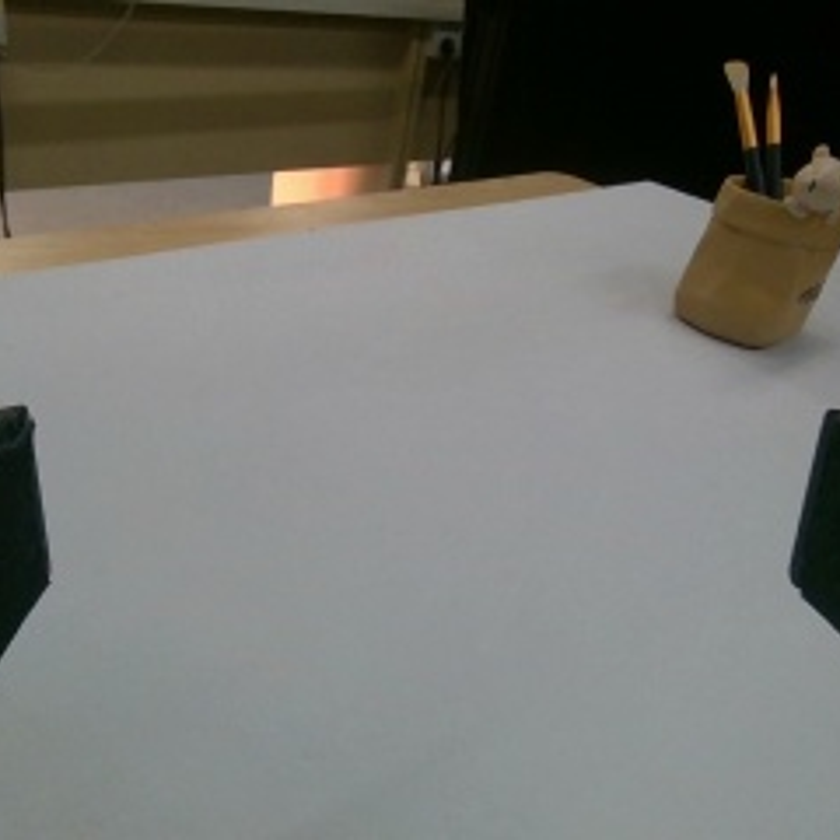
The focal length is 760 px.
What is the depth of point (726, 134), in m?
1.141
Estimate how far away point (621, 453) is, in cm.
30.8
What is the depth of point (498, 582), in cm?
23.6
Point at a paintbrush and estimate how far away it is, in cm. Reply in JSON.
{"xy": [740, 75], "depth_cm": 43.3}
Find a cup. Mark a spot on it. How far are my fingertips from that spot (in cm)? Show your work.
Where the fingertips would meet: at (408, 463), depth: about 11.2 cm
Cup: at (764, 253), depth: about 39.3 cm
Ahead = object depth - fingertip depth = 39.3 - 11.2 = 28.1 cm
Right of the fingertips: about 21.3 cm
Down from the fingertips: about -9.2 cm
Total distance = sqrt(ahead^2 + right^2 + down^2) = sqrt(28.1^2 + 21.3^2 + (-9.2)^2) = 36.4 cm
